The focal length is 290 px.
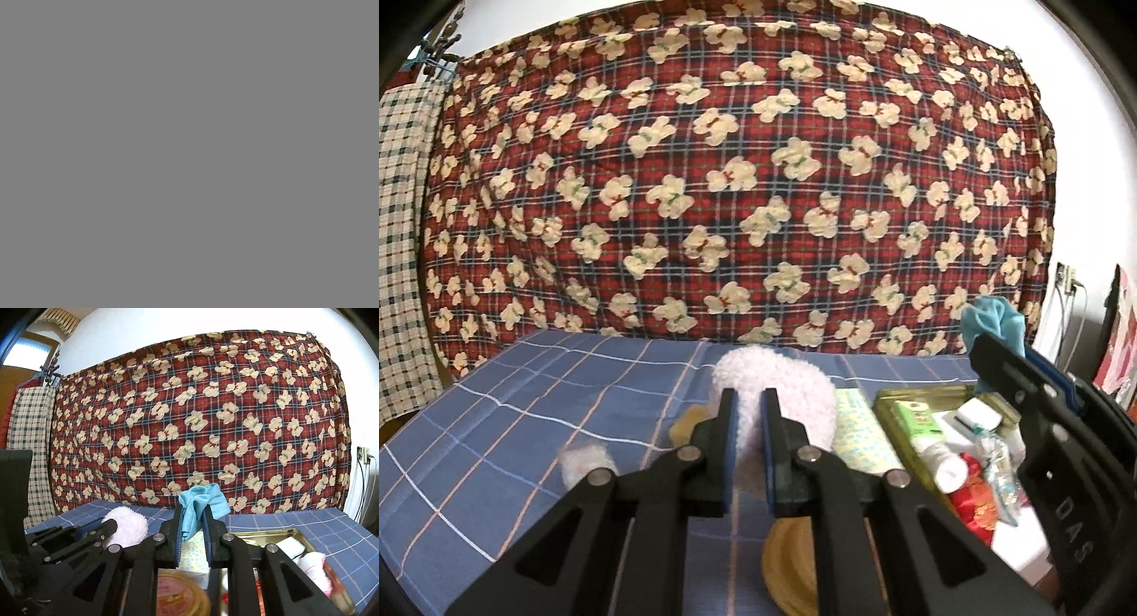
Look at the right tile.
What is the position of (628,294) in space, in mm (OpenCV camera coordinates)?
(-212, -51, 477)

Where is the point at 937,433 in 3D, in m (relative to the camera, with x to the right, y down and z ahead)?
(0.202, 0.117, 0.247)

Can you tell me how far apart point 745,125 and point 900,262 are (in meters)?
0.36

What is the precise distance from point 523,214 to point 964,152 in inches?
35.00

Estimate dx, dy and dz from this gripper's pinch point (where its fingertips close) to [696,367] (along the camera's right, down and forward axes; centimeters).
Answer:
(-7.9, 3.1, 30.0)

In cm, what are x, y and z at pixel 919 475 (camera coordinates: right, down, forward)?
(14.0, 12.5, 18.5)

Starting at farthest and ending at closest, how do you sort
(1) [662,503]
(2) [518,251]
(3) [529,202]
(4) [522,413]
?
1. (2) [518,251]
2. (3) [529,202]
3. (4) [522,413]
4. (1) [662,503]

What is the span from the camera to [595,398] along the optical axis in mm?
320

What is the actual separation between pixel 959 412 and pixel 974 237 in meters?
0.40

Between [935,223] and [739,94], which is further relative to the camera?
[935,223]

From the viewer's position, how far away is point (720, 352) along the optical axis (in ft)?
1.60

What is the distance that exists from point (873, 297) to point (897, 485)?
48.8cm

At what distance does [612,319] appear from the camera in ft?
1.67

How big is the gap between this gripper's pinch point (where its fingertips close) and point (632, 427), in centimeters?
21.4

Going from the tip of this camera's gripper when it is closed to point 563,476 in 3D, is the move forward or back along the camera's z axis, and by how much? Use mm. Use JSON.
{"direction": "forward", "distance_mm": 61}

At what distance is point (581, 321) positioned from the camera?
1.696ft

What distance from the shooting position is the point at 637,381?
37.4cm

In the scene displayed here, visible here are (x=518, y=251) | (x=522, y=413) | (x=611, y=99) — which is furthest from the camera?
(x=518, y=251)

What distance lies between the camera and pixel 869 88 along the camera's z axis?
358 mm

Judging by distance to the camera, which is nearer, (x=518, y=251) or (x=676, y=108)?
(x=676, y=108)

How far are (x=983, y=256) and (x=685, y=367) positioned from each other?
0.64m

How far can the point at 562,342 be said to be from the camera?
1.530 ft

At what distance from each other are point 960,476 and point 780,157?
1.519ft

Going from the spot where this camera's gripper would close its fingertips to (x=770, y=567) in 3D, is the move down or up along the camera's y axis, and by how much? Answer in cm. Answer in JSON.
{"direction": "down", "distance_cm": 10.9}

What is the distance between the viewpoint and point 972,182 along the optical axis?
413 mm

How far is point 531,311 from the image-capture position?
0.51 m

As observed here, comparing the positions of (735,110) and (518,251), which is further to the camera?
(518,251)
